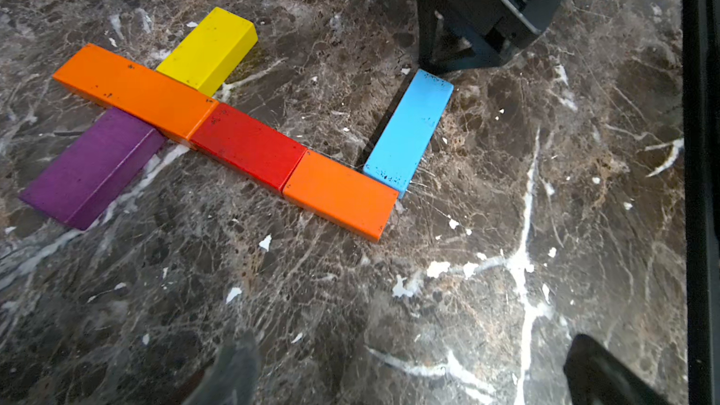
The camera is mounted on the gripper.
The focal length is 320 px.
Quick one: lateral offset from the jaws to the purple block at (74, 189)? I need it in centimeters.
16.9 left

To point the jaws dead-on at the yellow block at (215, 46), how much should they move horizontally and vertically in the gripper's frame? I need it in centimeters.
12.5 left and 6.2 up

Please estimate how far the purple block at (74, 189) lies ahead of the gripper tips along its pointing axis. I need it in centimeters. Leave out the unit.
7.7

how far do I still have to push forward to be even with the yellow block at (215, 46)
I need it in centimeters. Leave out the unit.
15.7

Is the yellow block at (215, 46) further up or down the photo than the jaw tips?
up

